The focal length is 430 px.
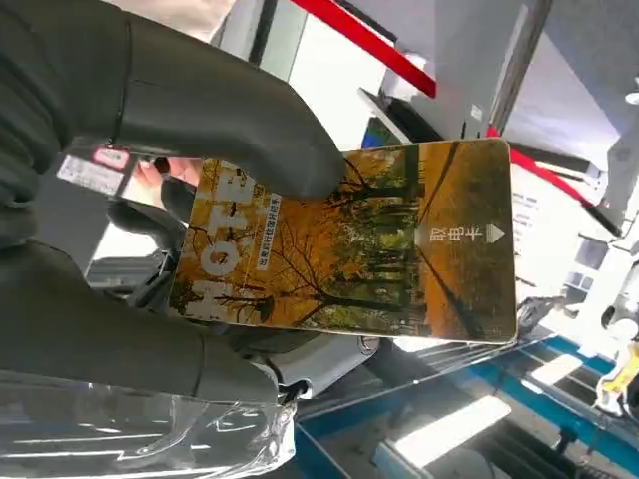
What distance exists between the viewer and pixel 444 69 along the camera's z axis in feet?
3.784

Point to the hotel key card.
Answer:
[352, 245]

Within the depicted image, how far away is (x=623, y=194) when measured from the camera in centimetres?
280.9

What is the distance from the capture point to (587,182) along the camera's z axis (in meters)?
5.968

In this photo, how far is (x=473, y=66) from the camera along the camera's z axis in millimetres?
1112

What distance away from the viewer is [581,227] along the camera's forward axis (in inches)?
243.23

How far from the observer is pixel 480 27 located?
1.108m

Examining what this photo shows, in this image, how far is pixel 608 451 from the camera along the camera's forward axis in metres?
3.603

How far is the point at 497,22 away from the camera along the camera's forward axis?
1.117m
